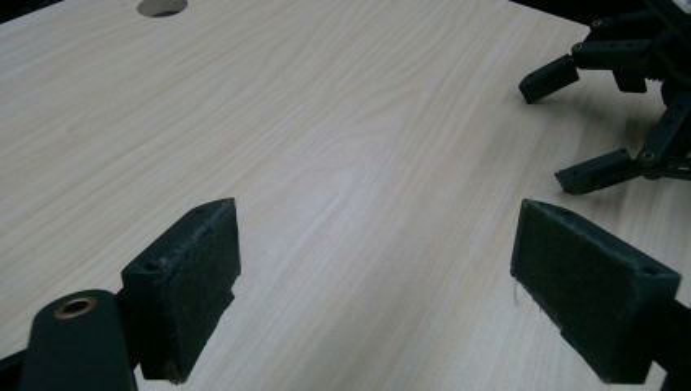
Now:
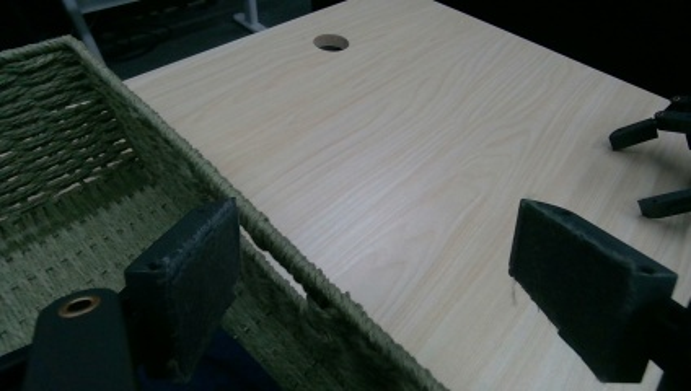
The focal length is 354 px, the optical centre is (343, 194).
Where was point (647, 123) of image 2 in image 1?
[563, 61]
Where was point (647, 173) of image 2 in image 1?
[571, 129]
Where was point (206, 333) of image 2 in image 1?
on the gripper
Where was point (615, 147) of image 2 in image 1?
[528, 99]
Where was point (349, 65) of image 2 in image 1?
[181, 34]
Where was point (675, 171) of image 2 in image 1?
[606, 121]
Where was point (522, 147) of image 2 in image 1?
[406, 116]
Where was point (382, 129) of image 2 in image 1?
[208, 118]
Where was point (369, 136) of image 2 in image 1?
[187, 130]
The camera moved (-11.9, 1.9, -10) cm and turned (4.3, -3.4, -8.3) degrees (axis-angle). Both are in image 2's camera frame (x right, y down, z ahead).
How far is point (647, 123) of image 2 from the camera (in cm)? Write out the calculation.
Match in image 1: (563, 61)
Lens distortion: small
With the camera's turn undone = (563, 61) rotated by (-4.3, 3.4, 8.3) degrees = (603, 121)
Disparity in x = 603 - 647 = -44 px
Pixels from centre = 603 - 343 = 260 px
Depth = (focal length × move right - pixels from centre × move ahead) / disparity = (354 × (-11.9) - 260 × (-10)) / (-44) = (-4212.6 - (-2600)) / (-44) = -1612.6 / (-44) = 36.6 cm
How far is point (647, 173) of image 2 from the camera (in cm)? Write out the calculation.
Match in image 1: (571, 129)
Lens distortion: small
With the camera's turn undone = (571, 129) rotated by (-4.3, 3.4, 8.3) degrees = (605, 190)
Disparity in x = 605 - 647 = -42 px
Pixels from centre = 605 - 343 = 262 px
Depth = (focal length × move right - pixels from centre × move ahead) / disparity = (354 × (-11.9) - 262 × (-10)) / (-42) = (-4212.6 - (-2620)) / (-42) = -1592.6 / (-42) = 37.9 cm
